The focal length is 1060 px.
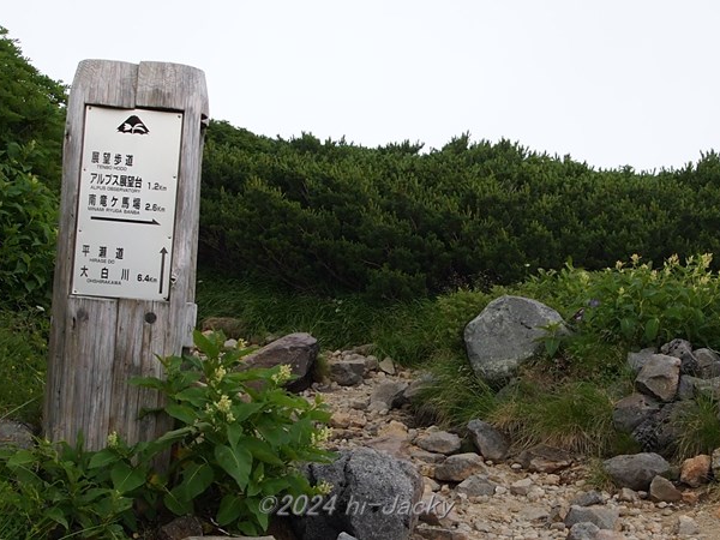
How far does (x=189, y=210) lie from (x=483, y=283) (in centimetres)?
550

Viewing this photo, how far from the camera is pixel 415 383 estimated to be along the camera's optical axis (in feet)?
27.5

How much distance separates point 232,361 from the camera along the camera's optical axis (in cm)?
483

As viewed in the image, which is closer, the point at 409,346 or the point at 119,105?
the point at 119,105

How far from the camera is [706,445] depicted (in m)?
6.72

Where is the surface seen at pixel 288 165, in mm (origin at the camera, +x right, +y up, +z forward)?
(-794, 1168, 11808)

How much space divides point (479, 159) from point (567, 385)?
20.1 feet

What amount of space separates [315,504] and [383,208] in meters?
6.03

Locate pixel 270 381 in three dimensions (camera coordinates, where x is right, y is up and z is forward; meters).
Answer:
(-0.41, -0.51, 4.86)

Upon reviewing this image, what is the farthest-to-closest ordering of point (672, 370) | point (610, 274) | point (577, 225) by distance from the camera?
point (577, 225) > point (610, 274) > point (672, 370)

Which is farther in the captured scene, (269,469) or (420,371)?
(420,371)

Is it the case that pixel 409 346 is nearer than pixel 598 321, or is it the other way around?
pixel 598 321

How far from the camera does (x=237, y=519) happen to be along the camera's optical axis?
479 centimetres

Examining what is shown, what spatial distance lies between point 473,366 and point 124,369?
138 inches

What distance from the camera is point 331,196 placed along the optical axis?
10944 millimetres

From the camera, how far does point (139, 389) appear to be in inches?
199

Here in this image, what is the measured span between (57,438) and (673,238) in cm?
712

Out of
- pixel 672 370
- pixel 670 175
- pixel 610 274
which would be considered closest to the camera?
pixel 672 370

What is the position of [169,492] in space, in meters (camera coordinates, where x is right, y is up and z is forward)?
(-0.86, -1.00, 4.77)

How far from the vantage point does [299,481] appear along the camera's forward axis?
4842 millimetres

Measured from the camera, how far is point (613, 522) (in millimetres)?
5965

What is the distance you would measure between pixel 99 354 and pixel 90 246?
523 millimetres

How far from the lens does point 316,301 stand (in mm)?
10709
